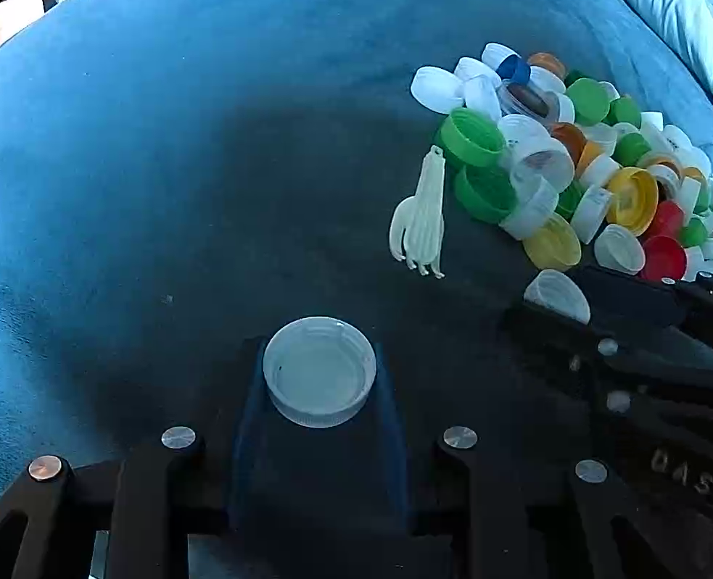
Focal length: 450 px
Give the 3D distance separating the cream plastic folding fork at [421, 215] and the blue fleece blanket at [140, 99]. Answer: 5.0 in
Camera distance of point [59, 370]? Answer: 4.1 in
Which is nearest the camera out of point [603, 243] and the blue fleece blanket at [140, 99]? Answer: the blue fleece blanket at [140, 99]
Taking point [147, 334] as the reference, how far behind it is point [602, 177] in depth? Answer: 3.4 in
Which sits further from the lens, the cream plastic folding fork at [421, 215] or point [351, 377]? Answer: the cream plastic folding fork at [421, 215]
